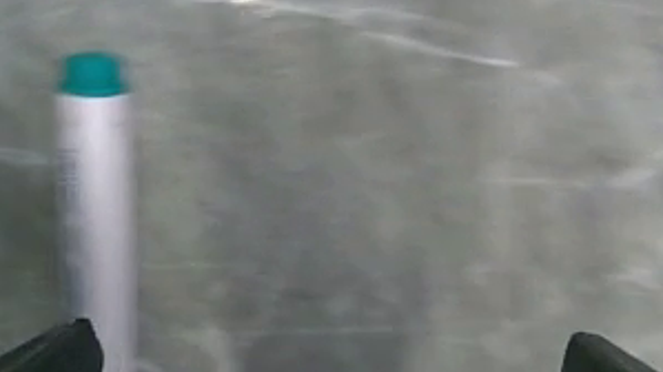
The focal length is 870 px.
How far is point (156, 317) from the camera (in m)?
0.183
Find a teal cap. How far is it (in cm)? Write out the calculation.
Position in the image: (94, 71)
Opposite edges: (63, 74), (123, 74)
Size in pixels = 123 - 63 = 60 px
Physical size ≈ 1.1 cm
Distance from the camera = focal length × physical size / size in pixels = 870 × 1.1 / 60 = 16.0 cm
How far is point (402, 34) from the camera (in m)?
0.182
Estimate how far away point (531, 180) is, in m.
0.202
